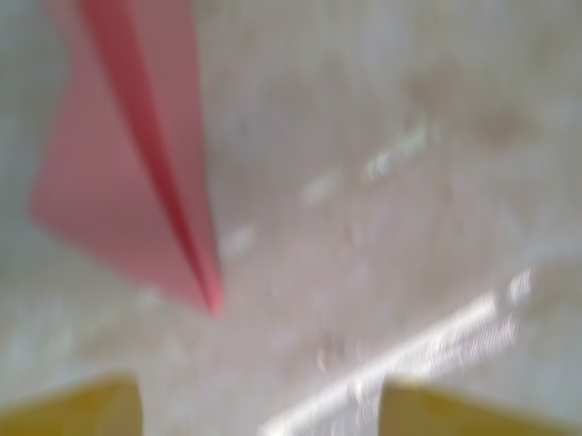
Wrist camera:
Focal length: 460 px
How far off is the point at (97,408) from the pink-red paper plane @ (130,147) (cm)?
16.8
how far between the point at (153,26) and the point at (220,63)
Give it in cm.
3.7
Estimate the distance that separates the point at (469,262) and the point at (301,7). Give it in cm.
14.5
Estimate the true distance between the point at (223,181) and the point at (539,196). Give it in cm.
14.9
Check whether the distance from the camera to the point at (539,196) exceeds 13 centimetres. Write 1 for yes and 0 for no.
1
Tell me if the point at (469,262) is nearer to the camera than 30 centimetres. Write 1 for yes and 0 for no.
1
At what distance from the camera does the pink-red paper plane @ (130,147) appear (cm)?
22.0
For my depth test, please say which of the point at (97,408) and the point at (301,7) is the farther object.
point at (301,7)
